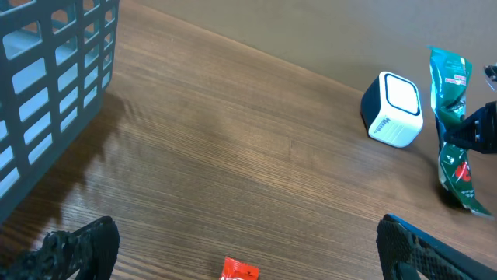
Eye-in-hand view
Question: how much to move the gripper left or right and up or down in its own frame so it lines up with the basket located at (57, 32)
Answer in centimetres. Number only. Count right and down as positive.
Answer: (-12.1, -6.4)

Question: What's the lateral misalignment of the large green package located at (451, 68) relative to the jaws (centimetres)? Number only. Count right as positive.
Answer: 30.0

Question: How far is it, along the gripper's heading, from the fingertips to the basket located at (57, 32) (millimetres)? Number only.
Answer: 101

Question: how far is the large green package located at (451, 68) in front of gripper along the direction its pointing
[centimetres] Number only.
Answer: 30.9

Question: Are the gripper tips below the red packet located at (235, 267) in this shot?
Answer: no

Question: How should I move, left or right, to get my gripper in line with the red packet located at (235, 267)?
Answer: left

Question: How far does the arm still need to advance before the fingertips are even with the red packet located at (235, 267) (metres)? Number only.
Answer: 0.075

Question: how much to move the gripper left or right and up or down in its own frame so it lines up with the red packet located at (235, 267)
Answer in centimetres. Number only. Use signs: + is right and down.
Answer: (-1.1, 12.0)

